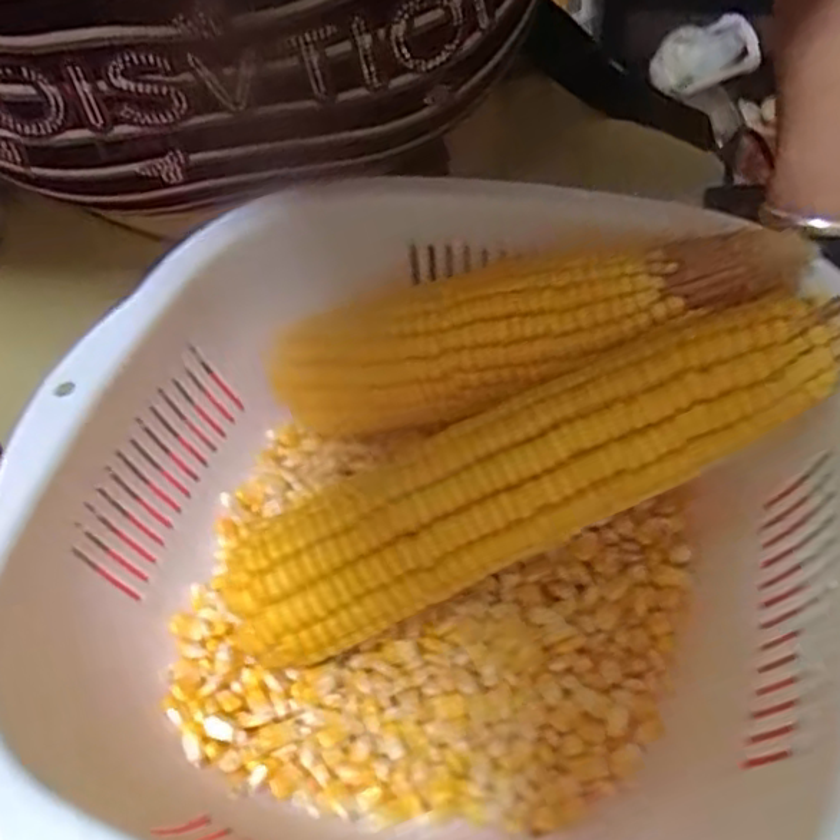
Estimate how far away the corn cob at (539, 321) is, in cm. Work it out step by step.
Edge pixels: (274, 393), (810, 259)
Real size ≈ 19.9 cm
Size in the image = √((810 - 274)² + (393 - 259)²) = 552 px
Focal length ≈ 810 px
Depth = focal length × real size / size in the image = 810 × 19.9 / 552 = 29.2 cm
